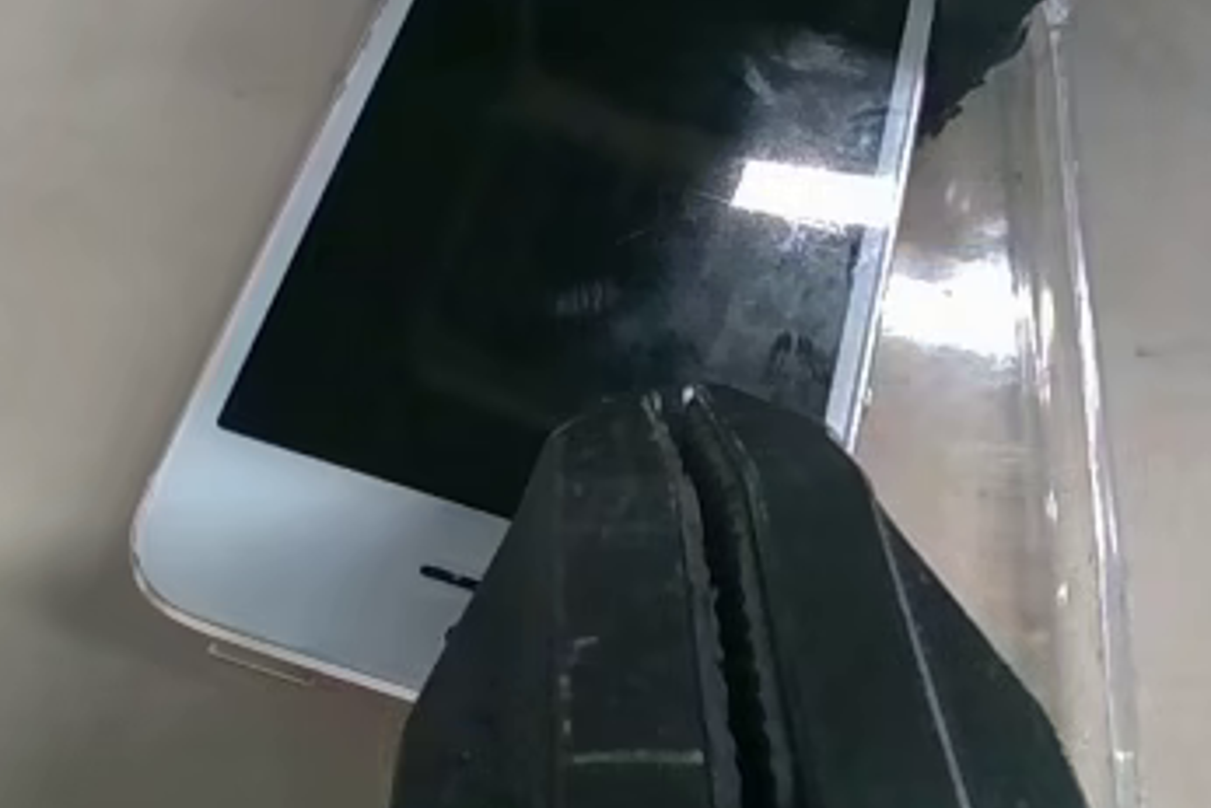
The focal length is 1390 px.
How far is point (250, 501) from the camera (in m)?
0.109
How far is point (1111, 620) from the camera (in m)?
0.126
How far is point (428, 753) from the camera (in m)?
0.064
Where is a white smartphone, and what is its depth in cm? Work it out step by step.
Location: (610, 155)
Edge pixels: (328, 117), (865, 371)
Size in pixels = √((865 − 328)² + (371 − 117)²) = 594 px
Physical size ≈ 5.4 cm
Depth = focal length × physical size ÷ size in pixels = 1390 × 5.4 ÷ 594 = 12.6 cm
